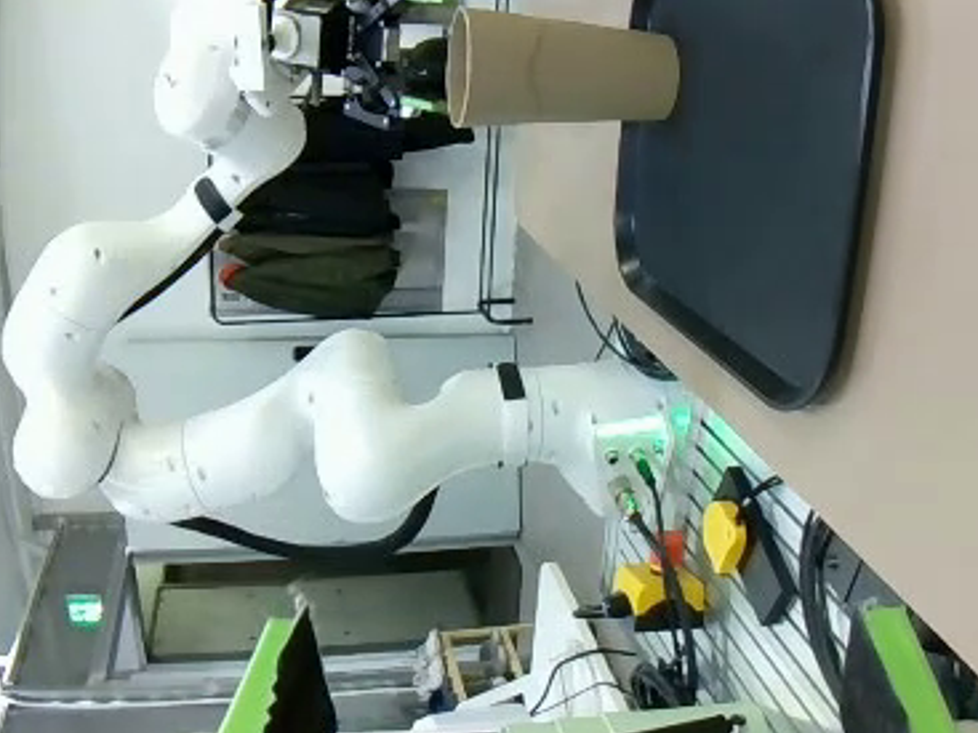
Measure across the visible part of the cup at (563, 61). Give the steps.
Real size ≈ 7.0 cm
Endpoints: (563, 22), (563, 121)
Size in the image = 121 − 22 = 99 px
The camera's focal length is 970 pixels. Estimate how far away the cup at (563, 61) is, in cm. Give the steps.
Depth = focal length × real size / size in the image = 970 × 7.0 / 99 = 68.6 cm
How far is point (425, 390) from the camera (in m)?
4.654
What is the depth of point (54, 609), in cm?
426.9
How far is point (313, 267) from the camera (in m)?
4.042
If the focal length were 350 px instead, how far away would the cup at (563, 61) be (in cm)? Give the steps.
Depth = focal length × real size / size in the image = 350 × 7.0 / 99 = 24.7 cm
